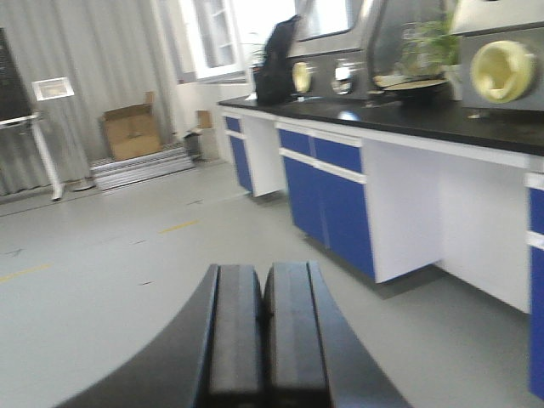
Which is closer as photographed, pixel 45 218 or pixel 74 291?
pixel 74 291

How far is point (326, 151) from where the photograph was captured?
177.3 centimetres

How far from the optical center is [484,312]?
1554mm

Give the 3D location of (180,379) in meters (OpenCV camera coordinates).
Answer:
(-0.015, 0.035, 0.076)

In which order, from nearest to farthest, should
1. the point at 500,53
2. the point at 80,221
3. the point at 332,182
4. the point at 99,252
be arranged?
the point at 500,53
the point at 332,182
the point at 99,252
the point at 80,221

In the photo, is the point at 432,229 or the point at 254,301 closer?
the point at 254,301

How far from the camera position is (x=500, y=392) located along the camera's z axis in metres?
1.22

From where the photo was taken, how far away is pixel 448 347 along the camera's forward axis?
1421 mm

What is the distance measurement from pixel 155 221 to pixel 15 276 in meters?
0.92

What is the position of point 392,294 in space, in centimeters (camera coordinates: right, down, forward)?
(53.7, 45.3, 174.8)

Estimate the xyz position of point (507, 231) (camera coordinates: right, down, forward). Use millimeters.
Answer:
(851, 161, 1475)

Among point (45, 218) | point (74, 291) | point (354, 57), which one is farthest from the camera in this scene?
point (45, 218)

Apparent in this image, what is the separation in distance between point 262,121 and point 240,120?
15.0 cm

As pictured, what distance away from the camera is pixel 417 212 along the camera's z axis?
1696mm

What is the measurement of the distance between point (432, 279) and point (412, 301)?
0.609 ft

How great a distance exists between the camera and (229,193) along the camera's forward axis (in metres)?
3.43

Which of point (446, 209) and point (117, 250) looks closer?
point (446, 209)

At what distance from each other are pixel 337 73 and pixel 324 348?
5.912ft

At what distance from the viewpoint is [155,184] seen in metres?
4.13

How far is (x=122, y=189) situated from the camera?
4.11 metres

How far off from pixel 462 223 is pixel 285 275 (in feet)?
5.71

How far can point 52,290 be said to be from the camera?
2279mm

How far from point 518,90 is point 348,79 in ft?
2.69
